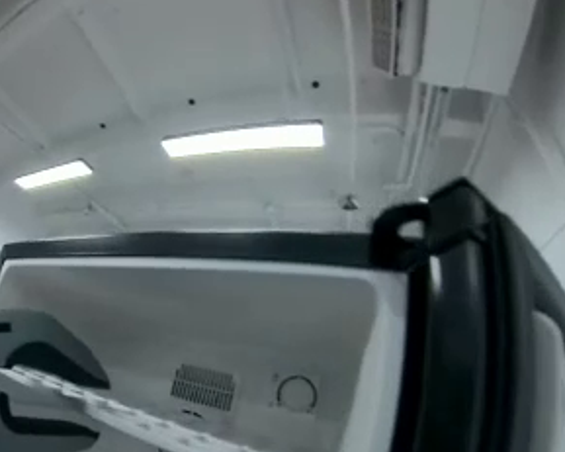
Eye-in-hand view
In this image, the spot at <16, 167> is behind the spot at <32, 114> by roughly 0.61 m.
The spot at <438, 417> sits 0.09 m from the camera.
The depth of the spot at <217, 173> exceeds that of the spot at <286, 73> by 0.81 m.
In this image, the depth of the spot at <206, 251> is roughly 0.19 m.
